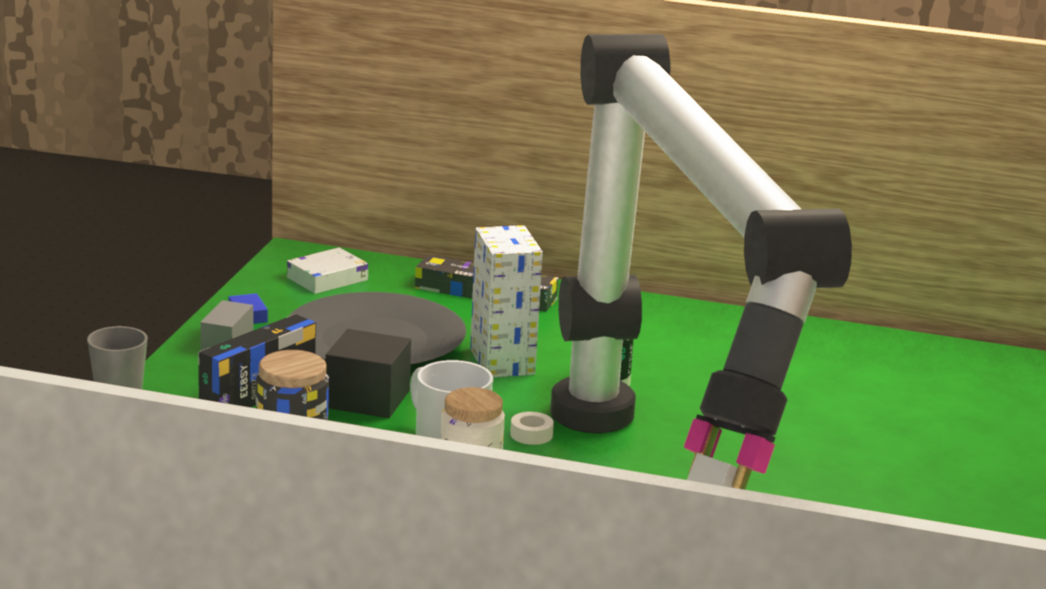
Q: Tell me the distance from the viewpoint to the box at pixel 327,270.
A: around 9.8 feet
Q: depth from camera for the plate at pixel 387,318
A: around 9.6 feet
Q: I'd like the distance from the camera to the spot at 412,42.
A: around 9.9 feet
Q: How far is the spot at 613,271 from me, looking through this camera?
A: around 8.4 feet
Q: Give the depth of the cup at pixel 118,356 relative to the camera.
A: around 8.4 feet
Q: Can you tell how far the spot at 990,136 is from the camera?
A: around 9.4 feet
